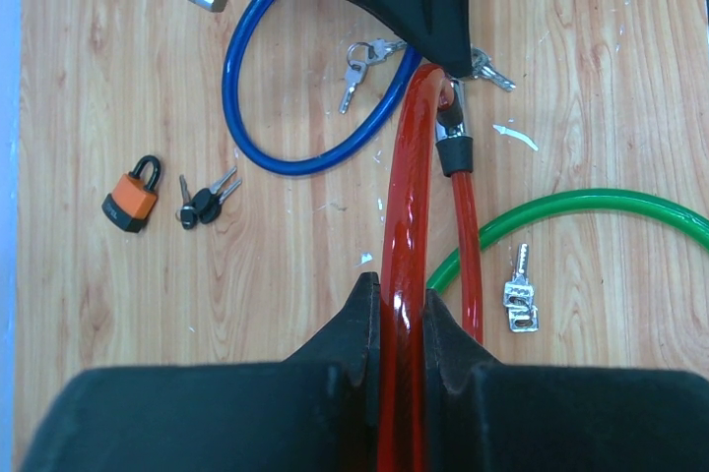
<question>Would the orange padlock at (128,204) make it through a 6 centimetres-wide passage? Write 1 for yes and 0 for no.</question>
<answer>1</answer>
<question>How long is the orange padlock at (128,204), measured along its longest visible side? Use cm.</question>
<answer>~6.9 centimetres</answer>
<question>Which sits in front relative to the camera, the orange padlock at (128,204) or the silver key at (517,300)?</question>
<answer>The silver key</answer>
